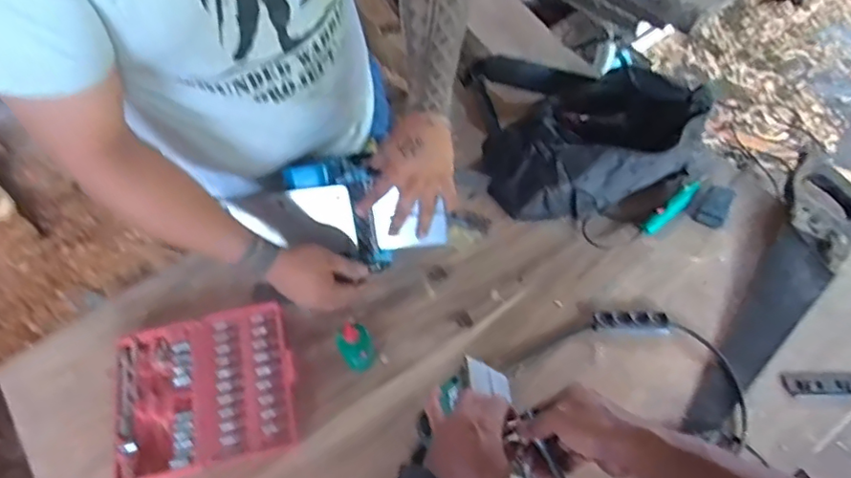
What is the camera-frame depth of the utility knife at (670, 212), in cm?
90.7
